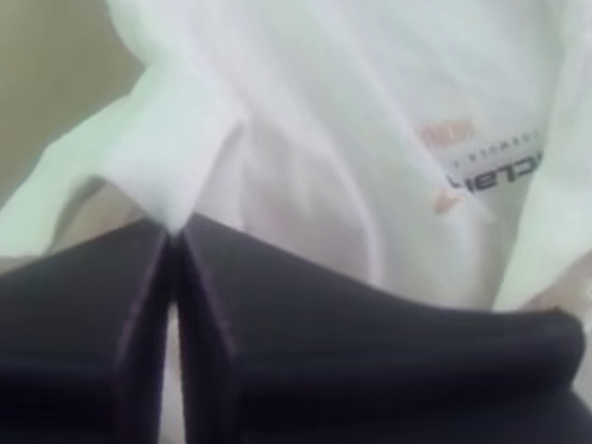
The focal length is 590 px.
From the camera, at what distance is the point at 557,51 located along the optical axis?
23.0 cm

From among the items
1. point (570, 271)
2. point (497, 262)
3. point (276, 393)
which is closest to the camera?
point (276, 393)

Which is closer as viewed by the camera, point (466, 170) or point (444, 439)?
point (444, 439)

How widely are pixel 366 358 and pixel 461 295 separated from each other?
170 mm

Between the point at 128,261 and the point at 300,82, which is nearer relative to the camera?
the point at 128,261

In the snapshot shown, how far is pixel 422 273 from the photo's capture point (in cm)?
20.3

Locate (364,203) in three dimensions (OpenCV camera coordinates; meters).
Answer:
(0.024, -0.006, 0.203)

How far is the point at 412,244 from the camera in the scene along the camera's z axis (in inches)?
8.00

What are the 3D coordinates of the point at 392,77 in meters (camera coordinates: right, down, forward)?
(0.039, -0.055, 0.225)

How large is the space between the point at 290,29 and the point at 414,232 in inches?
3.47

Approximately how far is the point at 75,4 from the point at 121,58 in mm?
35

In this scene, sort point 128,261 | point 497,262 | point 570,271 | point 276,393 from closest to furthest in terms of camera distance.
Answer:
point 276,393 < point 128,261 < point 570,271 < point 497,262

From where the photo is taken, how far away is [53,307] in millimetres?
56

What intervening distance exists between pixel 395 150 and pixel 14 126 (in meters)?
0.158

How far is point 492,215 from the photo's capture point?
214 mm

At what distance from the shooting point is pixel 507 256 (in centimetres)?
20.7

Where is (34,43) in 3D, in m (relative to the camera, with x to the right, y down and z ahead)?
(-0.115, -0.076, 0.231)

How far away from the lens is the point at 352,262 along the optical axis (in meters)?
0.198

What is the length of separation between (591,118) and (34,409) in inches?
8.89

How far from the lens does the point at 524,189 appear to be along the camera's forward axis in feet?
0.724

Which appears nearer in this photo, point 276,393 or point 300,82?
point 276,393

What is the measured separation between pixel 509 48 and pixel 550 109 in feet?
0.105

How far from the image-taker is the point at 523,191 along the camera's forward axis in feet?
0.725
